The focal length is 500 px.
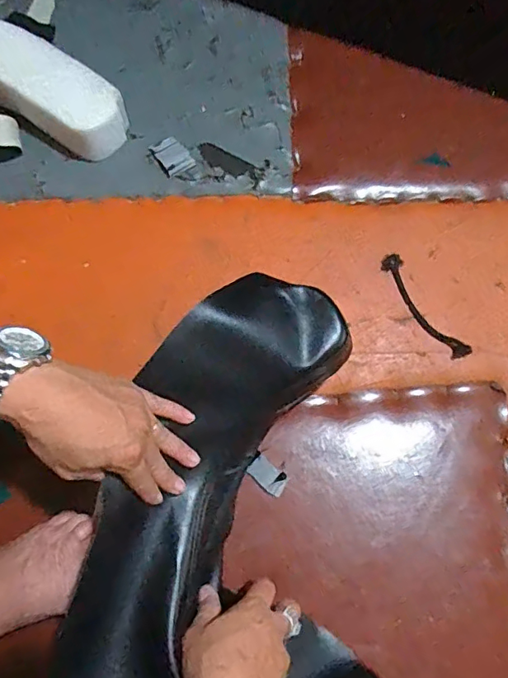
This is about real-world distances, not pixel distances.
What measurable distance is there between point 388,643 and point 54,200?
2.158 feet

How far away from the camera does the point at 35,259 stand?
0.643 m

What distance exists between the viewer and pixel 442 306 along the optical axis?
61.7cm

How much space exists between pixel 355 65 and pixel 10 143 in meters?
0.495

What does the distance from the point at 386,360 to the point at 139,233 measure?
0.350 m

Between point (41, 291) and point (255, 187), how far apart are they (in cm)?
30.5

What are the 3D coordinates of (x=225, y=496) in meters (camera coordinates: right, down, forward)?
(-0.029, 0.160, 0.512)

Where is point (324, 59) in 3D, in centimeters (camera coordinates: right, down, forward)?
(10.3, -40.9, 73.8)

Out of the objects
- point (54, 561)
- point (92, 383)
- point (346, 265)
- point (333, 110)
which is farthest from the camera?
point (333, 110)

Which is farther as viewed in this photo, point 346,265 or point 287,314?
point 346,265

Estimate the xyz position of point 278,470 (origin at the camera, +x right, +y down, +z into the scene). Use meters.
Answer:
(0.027, 0.146, 0.559)

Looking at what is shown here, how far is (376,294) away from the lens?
24.56 inches

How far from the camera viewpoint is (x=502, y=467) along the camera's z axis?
580 mm

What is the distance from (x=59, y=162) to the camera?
2.252 ft

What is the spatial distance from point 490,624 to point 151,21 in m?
0.898

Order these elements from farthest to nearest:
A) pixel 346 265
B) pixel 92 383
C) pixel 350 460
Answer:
pixel 346 265, pixel 350 460, pixel 92 383

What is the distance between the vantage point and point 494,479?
0.575 m

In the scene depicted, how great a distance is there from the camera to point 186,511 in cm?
48.5

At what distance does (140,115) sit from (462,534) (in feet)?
2.257

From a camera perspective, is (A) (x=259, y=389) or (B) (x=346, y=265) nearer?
(A) (x=259, y=389)

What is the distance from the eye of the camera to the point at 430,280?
628 millimetres

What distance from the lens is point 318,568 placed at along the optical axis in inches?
21.38

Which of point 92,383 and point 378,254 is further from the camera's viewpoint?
point 378,254
